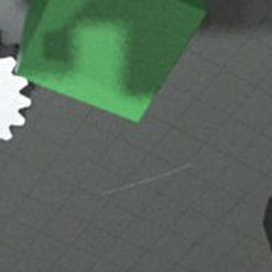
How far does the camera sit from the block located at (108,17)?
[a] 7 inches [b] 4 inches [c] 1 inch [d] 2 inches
[a] 7 inches

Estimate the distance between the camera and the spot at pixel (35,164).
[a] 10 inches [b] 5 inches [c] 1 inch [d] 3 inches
[a] 10 inches

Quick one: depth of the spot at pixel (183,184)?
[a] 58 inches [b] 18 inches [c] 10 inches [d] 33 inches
[c] 10 inches

